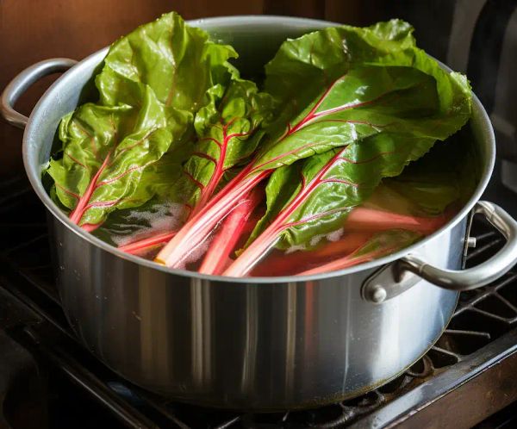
- Compare the spot at pixel (420, 105) with the pot body at (242, 313): which one is closer to the camera?
= pot body at (242, 313)
- Camera-to-spot at pixel (511, 145) range? Answer in inches. Just the number.
= 41
- How far into the scene is the leafy green vegetable at (338, 114), counting from the camera? Answer in inches. Just the number.
= 38
